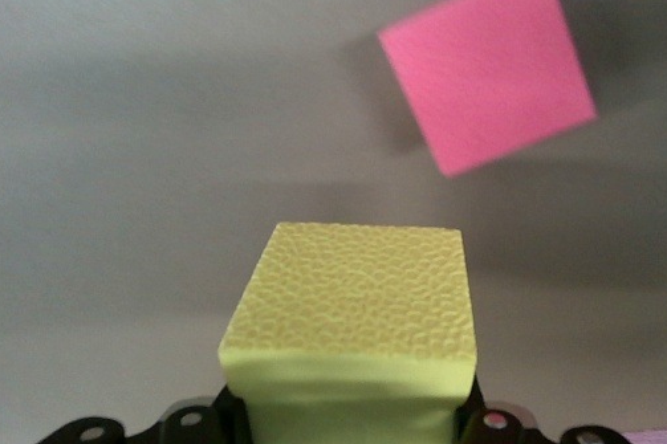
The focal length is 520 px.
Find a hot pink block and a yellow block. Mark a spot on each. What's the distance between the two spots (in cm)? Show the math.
Hot pink block: at (485, 60), depth ≈ 17.9 cm
Yellow block: at (348, 351), depth ≈ 11.3 cm
Gap across the image ≈ 9.2 cm
Depth gap = 17.9 − 11.3 = 6.6 cm
Straight-line distance = √(gap across the image² + depth gap²) = √(9.2² + 6.6²) = 11.3 cm
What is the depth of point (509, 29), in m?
0.175
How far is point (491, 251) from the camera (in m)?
0.275
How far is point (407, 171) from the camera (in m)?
0.261
